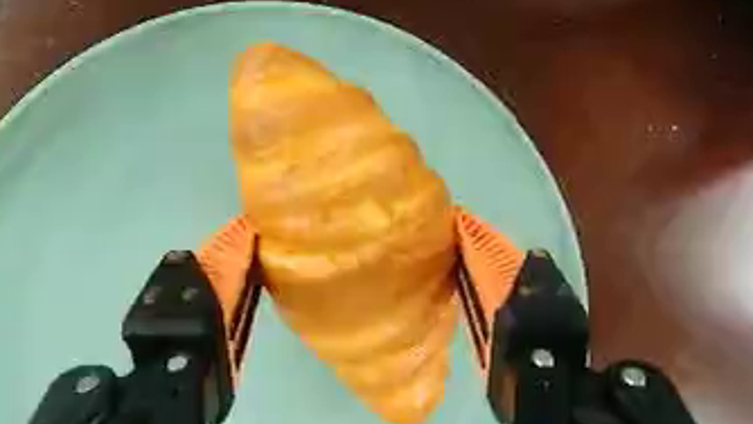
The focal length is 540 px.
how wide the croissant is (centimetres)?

I'd put it at 6.3 cm.

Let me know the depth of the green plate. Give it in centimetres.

It's roughly 20.7 cm from the lens.

